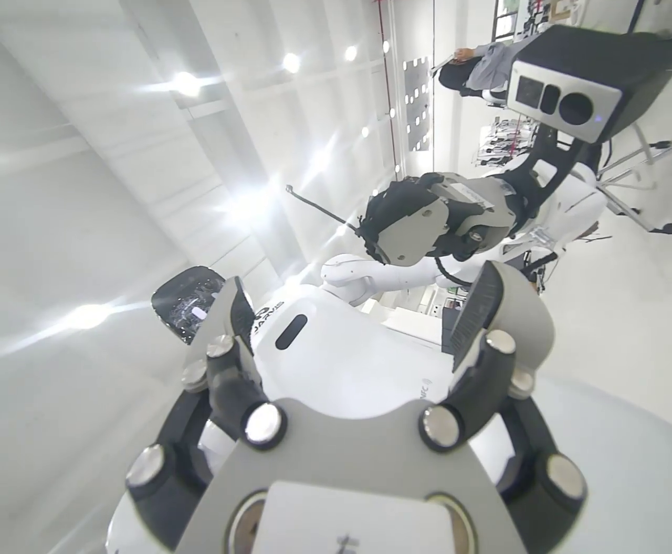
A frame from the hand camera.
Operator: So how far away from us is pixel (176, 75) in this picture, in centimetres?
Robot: 229.7 cm
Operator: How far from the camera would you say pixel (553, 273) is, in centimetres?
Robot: 216.4 cm
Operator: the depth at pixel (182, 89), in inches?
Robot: 92.4 in
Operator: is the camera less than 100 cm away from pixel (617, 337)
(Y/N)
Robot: N
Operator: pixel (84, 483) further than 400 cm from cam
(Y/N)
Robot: N
